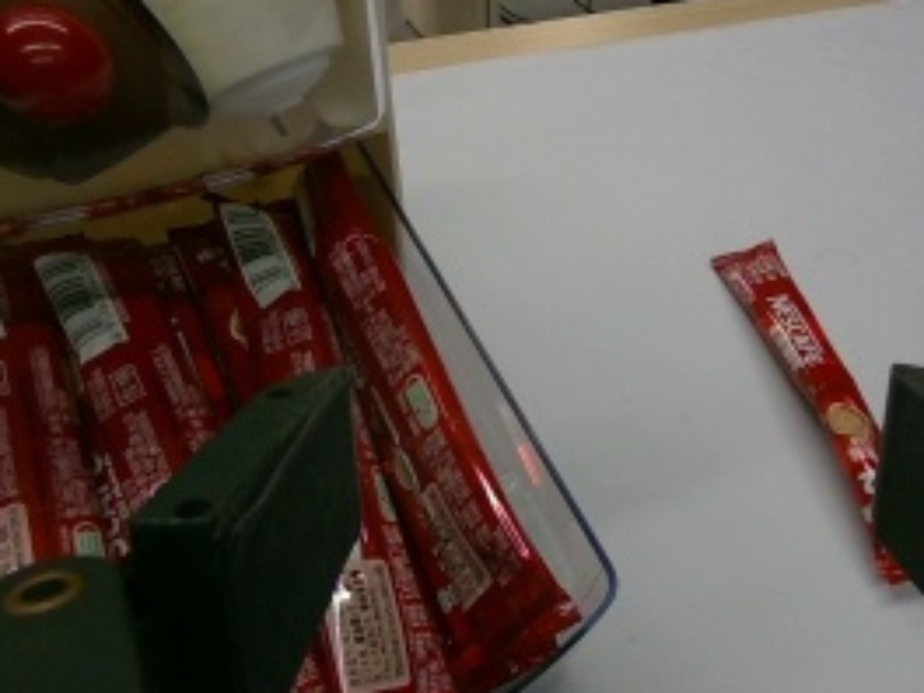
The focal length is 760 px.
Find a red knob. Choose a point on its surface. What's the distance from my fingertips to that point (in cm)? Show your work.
Where the fingertips would meet: pixel (624, 407), depth ~ 11.4 cm
Red knob: pixel (47, 68), depth ~ 11.4 cm
Forward = object depth - fingertip depth = 11.4 - 11.4 = 0.0 cm
Right of the fingertips ~ -8.7 cm
Down from the fingertips ~ -5.1 cm
Total distance = sqrt(forward**2 + right**2 + down**2) = sqrt(0.0**2 + (-8.7)**2 + (-5.1)**2) = 10.1 cm
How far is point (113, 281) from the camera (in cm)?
18.3
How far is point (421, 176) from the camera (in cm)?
34.7
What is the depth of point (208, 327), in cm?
19.4
